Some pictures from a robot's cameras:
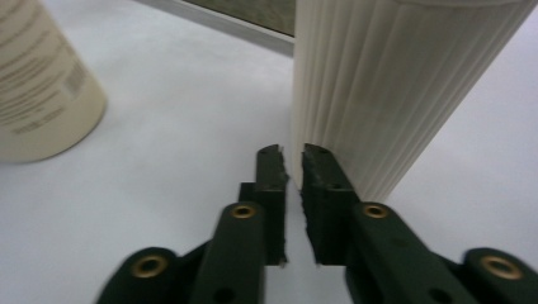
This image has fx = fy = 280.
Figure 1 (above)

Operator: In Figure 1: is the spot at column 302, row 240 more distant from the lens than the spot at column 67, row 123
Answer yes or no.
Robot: no
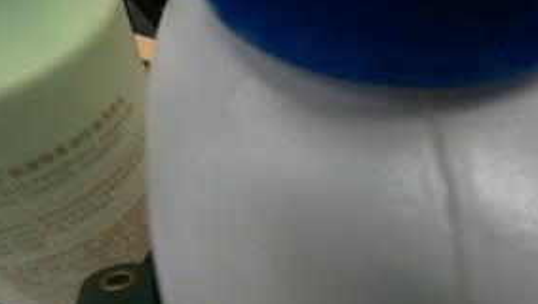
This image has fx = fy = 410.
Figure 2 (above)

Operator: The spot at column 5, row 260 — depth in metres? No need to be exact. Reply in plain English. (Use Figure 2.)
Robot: The camera is 0.11 metres from the spot at column 5, row 260.
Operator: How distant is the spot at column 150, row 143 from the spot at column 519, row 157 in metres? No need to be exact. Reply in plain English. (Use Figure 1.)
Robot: About 0.23 metres.
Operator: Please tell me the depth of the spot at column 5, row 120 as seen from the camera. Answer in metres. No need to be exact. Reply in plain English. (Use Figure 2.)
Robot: Depth: 0.09 metres.
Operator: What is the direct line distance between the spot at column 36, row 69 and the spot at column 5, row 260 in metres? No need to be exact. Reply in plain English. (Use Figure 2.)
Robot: About 0.06 metres.
